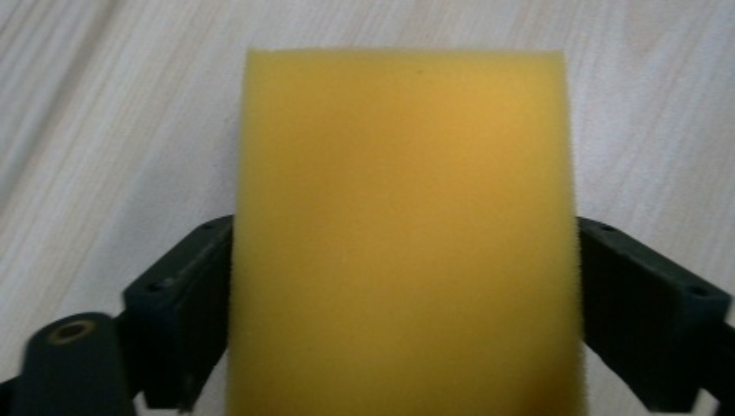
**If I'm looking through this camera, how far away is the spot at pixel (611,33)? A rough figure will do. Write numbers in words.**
One hundred thirteen millimetres.

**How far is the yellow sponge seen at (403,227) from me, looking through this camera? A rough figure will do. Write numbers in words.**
Seventy-five millimetres.

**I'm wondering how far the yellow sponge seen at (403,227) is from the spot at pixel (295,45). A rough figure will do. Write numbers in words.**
Seventy millimetres.

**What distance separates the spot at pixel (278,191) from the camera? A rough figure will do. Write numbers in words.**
Sixty-nine millimetres.

